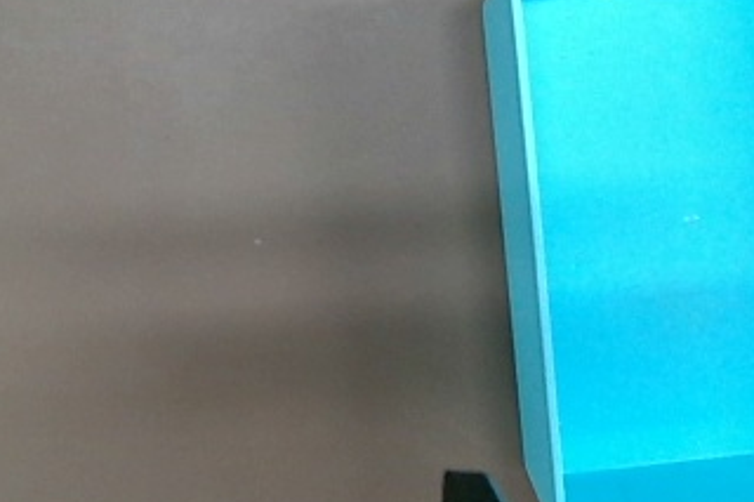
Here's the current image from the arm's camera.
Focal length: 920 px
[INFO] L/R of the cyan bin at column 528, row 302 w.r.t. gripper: right
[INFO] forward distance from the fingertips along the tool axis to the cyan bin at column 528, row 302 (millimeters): 307
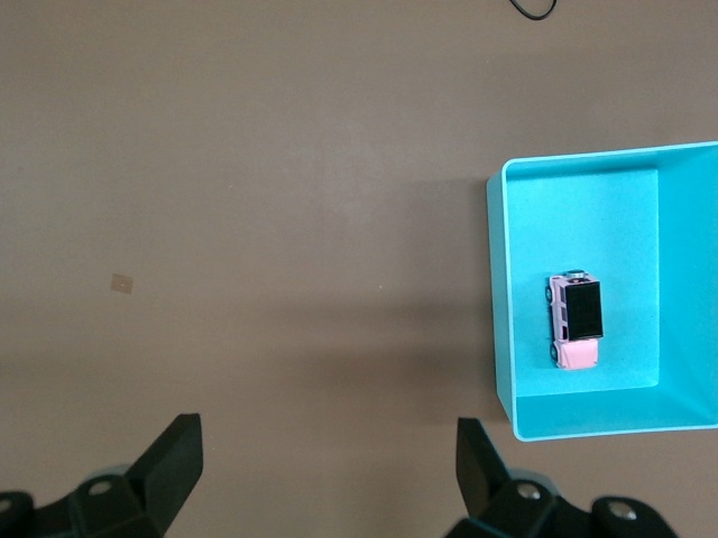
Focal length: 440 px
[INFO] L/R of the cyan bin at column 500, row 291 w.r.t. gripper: right
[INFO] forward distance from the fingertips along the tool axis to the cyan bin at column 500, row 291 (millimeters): 359
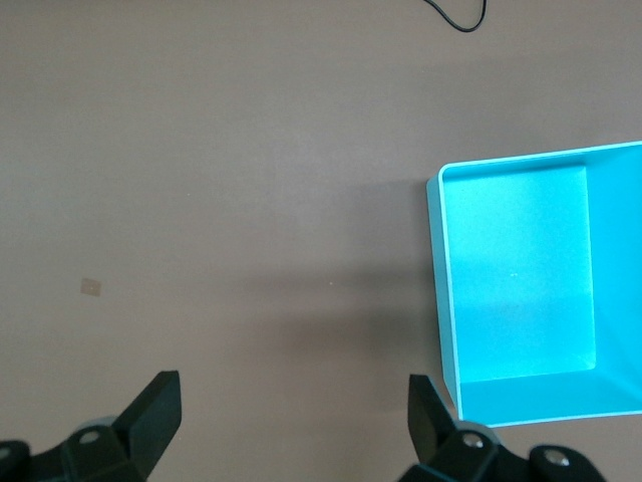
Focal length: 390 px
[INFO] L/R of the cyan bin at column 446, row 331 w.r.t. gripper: right
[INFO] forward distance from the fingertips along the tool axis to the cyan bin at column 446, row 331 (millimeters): 320
